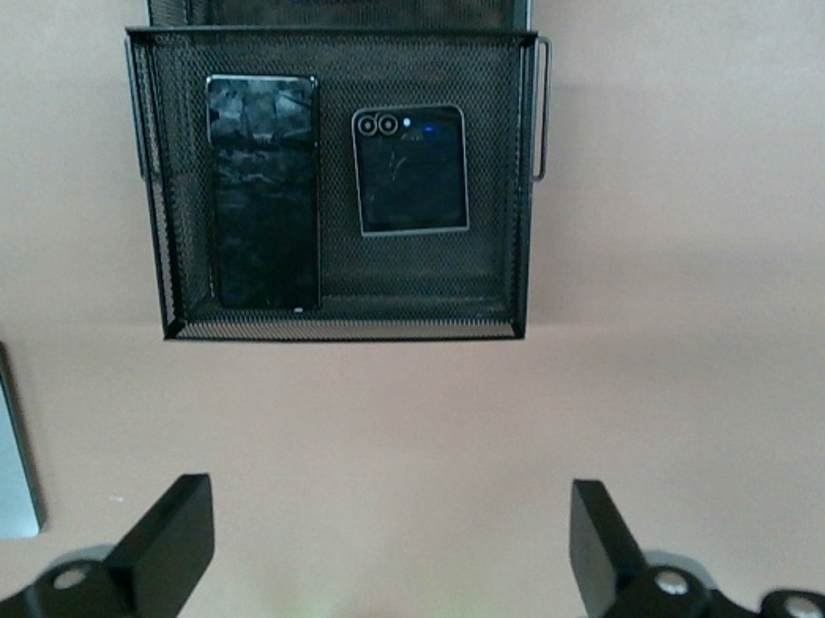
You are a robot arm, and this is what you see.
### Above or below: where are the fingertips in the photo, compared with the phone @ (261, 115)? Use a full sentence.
The fingertips appear below the phone @ (261, 115) in the photo.

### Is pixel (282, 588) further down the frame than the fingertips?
Yes.

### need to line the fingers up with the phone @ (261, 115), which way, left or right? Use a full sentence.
The phone @ (261, 115) lies to the gripper's left.

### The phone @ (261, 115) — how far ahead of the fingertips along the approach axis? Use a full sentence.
In the pointing direction, the distance still to close between the jaws and the phone @ (261, 115) is 24.2 cm.

